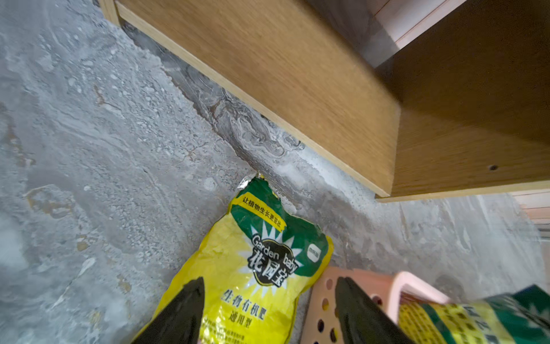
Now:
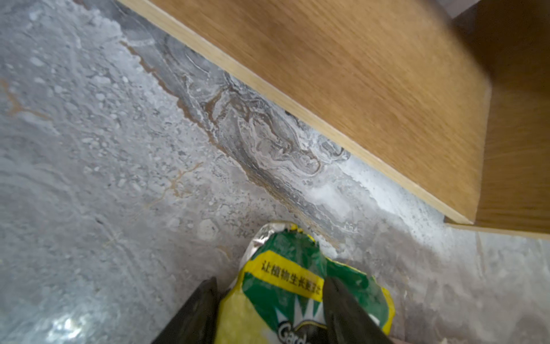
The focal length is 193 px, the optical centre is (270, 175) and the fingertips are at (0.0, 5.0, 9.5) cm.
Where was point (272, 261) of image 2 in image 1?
[249, 198]
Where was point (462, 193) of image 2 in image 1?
[381, 174]
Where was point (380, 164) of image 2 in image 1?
[322, 150]
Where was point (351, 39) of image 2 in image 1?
[301, 74]
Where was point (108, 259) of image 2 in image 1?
[149, 194]
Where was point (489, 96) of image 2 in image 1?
[398, 114]
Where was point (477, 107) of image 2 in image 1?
[390, 120]
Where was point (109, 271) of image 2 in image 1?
[150, 201]
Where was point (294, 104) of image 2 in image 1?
[265, 109]
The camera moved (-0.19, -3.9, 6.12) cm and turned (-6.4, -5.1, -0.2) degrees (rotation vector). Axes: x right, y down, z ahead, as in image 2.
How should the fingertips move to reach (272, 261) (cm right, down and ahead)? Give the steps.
In image 1: (249, 198)
Lens distortion: small
Without the rotation = (249, 198) rotated by (6.4, 5.1, 0.2) degrees = (266, 176)
Disparity in y = 176 − 261 = -85 px
Pixels from centre = 176 − 175 = 1 px
Depth = (focal length × move down − pixels from centre × move ahead) ÷ disparity = (193 × (-3.9) − 1 × 6.12) ÷ (-85) = (-752.7 − 6.12) ÷ (-85) = -758.82 ÷ (-85) = 8.9 cm
Right of the camera ≈ 0.1 cm
Down from the camera ≈ 3.7 cm
Offset = (right, down, depth) − fingertips = (0.1, 3.7, 8.9) − (0.0, 5.0, 9.5) = (0.1, -1.3, -0.6) cm
Between the fingers? maybe
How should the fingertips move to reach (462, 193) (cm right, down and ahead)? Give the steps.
In image 1: (381, 174)
Lens distortion: small
Without the rotation = (381, 174) rotated by (6.4, 5.1, 0.2) degrees = (406, 152)
Disparity in x = 406 − 462 = -56 px
Pixels from centre = 406 − 270 = 136 px
Depth = (focal length × move right − pixels from centre × move ahead) ÷ disparity = (193 × (-0.19) − 136 × 6.12) ÷ (-56) = (-36.67 − 832.32) ÷ (-56) = -868.99 ÷ (-56) = 15.5 cm
Right of the camera ≈ 15.6 cm
Down from the camera ≈ 1.3 cm
Offset = (right, down, depth) − fingertips = (15.6, 1.3, 15.5) − (0.0, 5.0, 9.5) = (15.6, -3.7, 6.0) cm
Between the fingers? no
